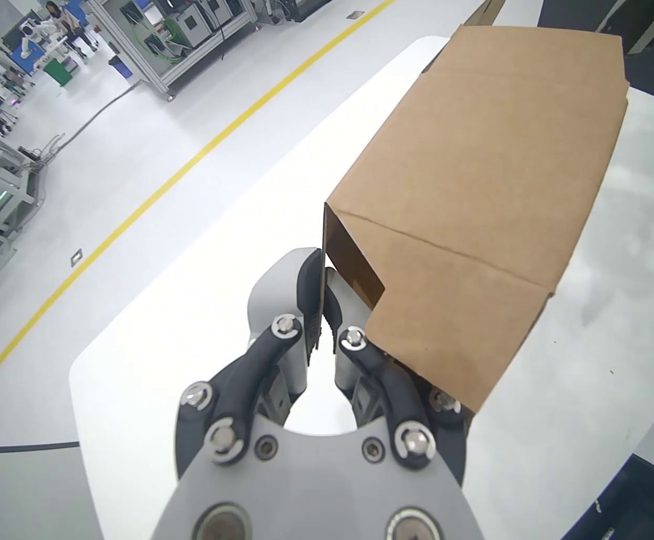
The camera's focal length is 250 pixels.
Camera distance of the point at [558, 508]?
~0.6 feet
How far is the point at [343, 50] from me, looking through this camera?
~6.0 feet
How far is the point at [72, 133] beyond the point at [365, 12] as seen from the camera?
~3.4 feet
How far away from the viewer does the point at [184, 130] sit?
~6.6 feet
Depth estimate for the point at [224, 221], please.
~1.5 feet
